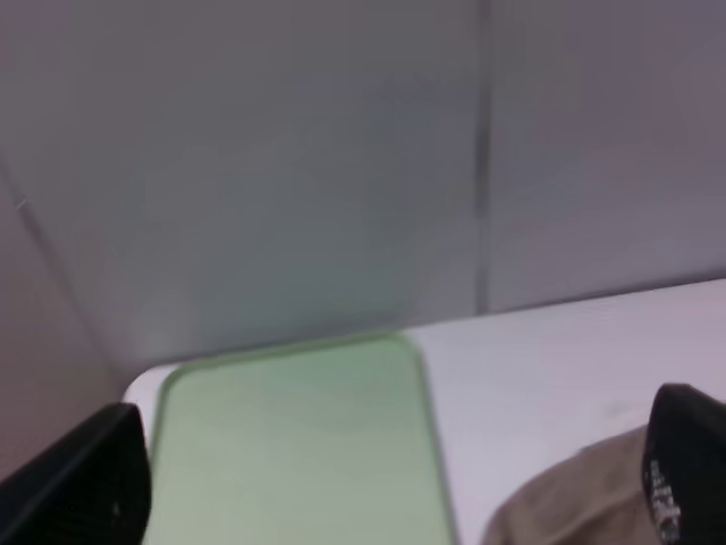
Tell me which of the point at [567, 505] and the spot at [304, 246] sits nearer to the lens. Tell me briefly.
Answer:
The point at [567, 505] is the nearer one.
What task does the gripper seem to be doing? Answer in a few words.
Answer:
Handling a piece of fabric
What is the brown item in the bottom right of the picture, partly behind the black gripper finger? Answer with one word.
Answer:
Cloth
How far into the scene is the spot at [479, 301], counting from the camera? Tell me briefly.
Answer:
70.9 cm or so.
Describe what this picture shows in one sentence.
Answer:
Two black gripper fingers are above a white surface holding a flat light green rectangle with rounded corners and some brown fabric, with grey panels behind.
The tray at [294, 444]: less than 30 cm from camera? Return a boolean.
Answer:
false
